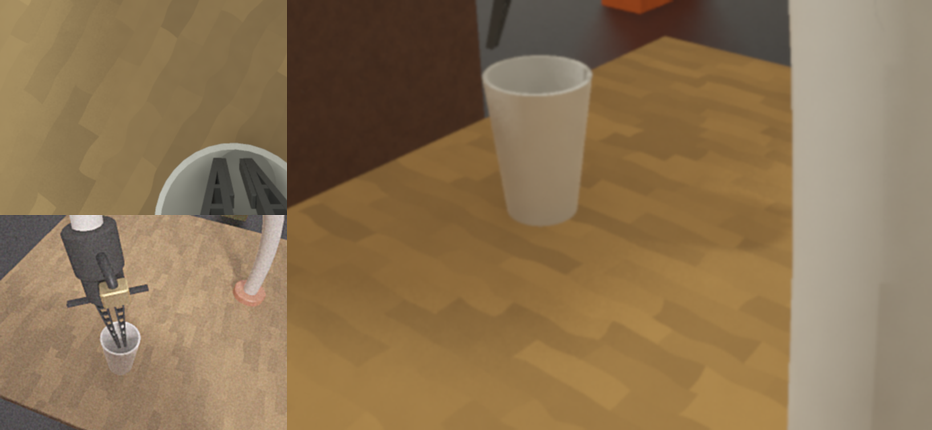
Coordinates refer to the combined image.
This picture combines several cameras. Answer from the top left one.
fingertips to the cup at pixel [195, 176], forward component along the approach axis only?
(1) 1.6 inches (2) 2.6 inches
(2) 2.6 inches
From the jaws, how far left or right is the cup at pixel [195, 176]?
0.6 inches left
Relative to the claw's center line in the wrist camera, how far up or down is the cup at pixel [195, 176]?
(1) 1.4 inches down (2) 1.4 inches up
(1) 1.4 inches down
